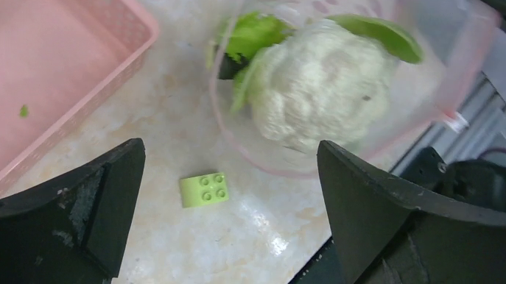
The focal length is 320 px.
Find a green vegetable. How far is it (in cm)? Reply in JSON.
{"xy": [376, 28], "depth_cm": 21.0}
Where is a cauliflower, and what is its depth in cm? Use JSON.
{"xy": [321, 74], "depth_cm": 21.2}
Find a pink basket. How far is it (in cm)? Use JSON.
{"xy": [35, 41], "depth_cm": 35.0}
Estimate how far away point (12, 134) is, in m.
0.320
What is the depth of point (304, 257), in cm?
38.5
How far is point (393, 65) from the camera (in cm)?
22.2
